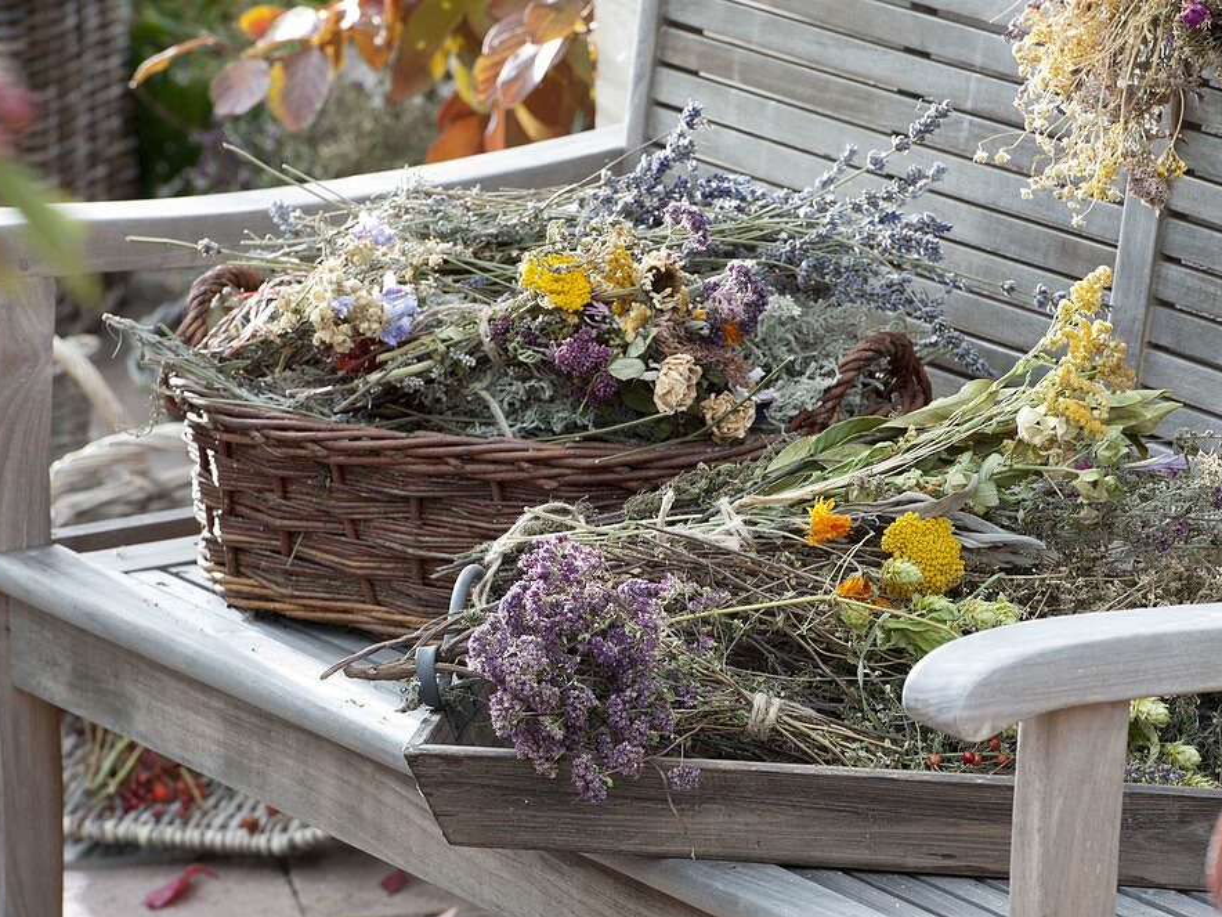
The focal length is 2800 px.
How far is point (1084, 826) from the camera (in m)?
1.570
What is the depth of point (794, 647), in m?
1.915
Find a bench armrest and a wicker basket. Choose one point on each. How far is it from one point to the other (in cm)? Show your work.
Bench armrest: at (1172, 652), depth ≈ 156.1 cm
Wicker basket: at (408, 486), depth ≈ 203.8 cm
Offset across the image ≈ 48.8 cm
Depth offset = 203.8 - 156.1 = 47.7 cm
Straight-line distance = sqrt(offset across the image^2 + depth offset^2) = sqrt(48.8^2 + 47.7^2) = 68.2 cm
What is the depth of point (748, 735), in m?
1.819
